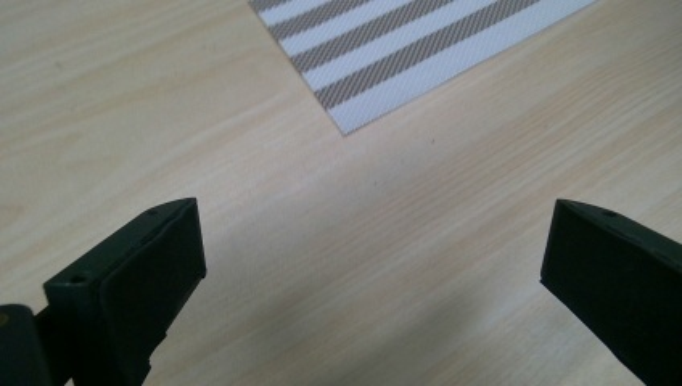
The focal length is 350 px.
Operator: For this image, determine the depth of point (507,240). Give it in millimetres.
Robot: About 129 mm.
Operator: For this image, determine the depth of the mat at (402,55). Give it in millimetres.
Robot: About 161 mm.
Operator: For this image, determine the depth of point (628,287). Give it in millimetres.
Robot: About 69 mm.
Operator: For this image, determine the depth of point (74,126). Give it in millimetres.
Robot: About 153 mm.
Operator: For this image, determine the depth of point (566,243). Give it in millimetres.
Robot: About 84 mm.
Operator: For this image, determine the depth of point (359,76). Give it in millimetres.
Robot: About 158 mm.
